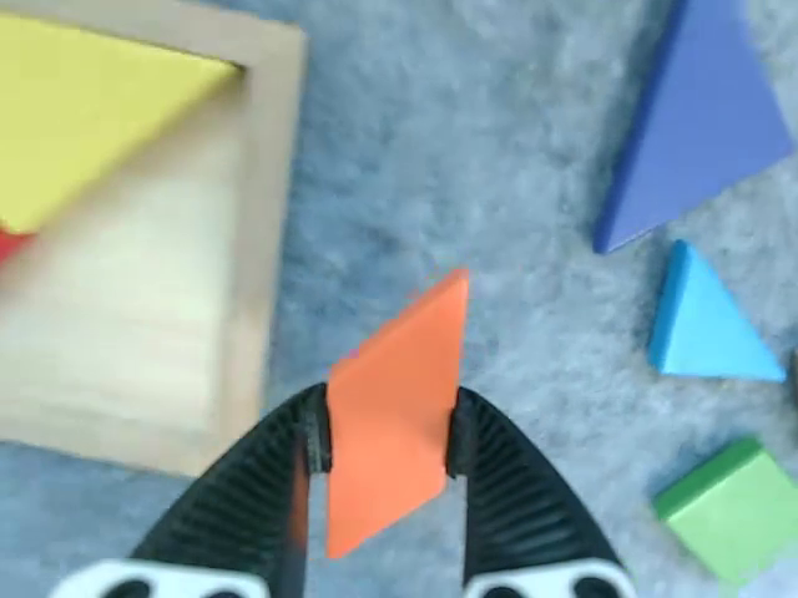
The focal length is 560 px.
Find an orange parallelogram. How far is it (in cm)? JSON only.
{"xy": [393, 404], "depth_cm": 11.5}
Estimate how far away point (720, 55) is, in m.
0.118
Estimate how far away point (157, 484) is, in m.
0.172
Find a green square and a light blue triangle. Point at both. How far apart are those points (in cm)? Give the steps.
Green square: pixel (735, 505), depth ~ 15.8 cm
Light blue triangle: pixel (710, 329), depth ~ 14.0 cm
Gap across the image ~ 5.3 cm
Depth gap = 15.8 - 14.0 = 1.8 cm
Total distance = sqrt(gap across the image**2 + depth gap**2) = sqrt(5.3**2 + 1.8**2) = 5.6 cm
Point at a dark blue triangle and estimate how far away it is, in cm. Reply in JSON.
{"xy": [705, 118], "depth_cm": 12.2}
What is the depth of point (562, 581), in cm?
7.5
